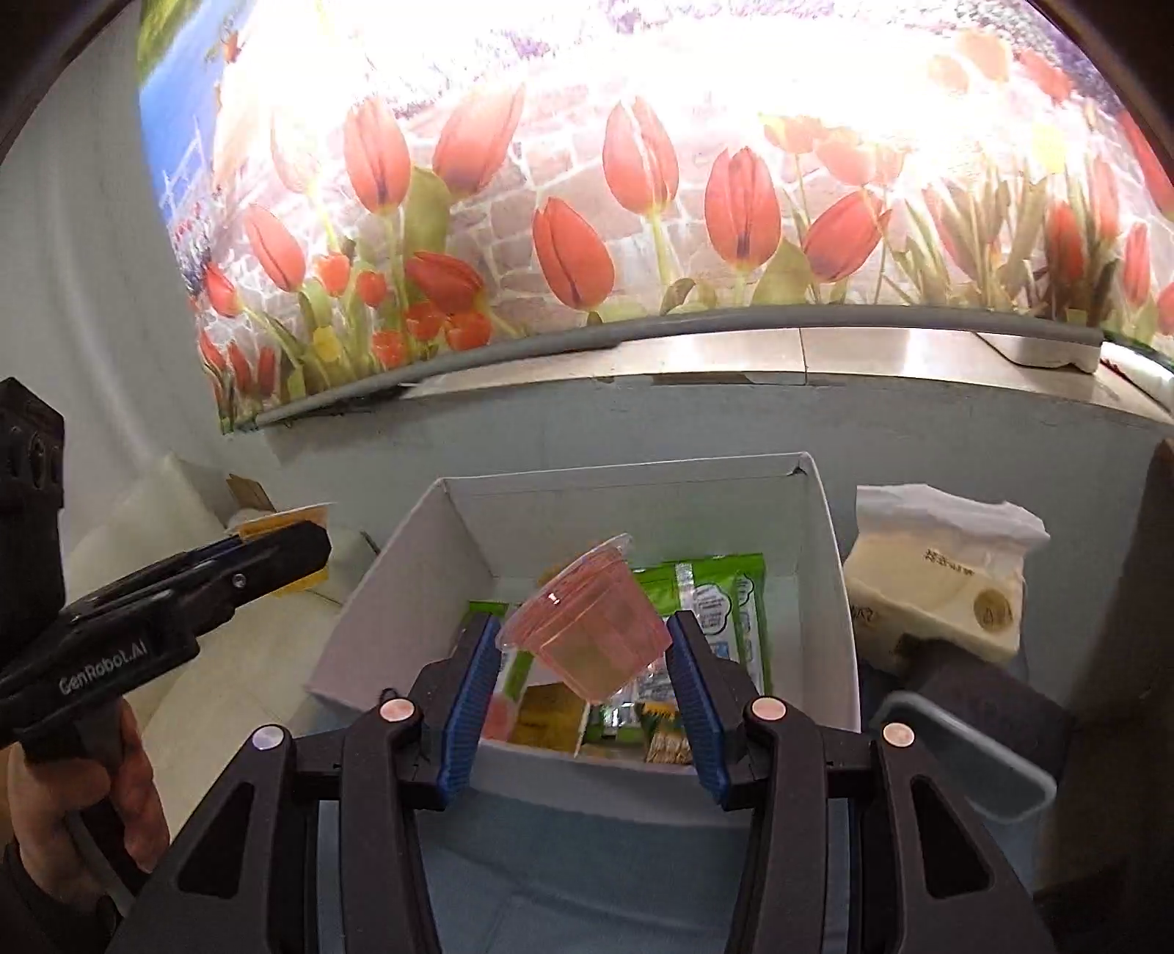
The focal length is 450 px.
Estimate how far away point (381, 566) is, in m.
0.294
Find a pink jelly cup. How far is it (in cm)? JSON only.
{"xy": [588, 624], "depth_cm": 10.9}
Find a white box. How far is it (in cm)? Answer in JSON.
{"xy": [478, 538], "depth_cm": 38.6}
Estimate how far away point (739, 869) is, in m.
0.181
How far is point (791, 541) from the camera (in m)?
0.307
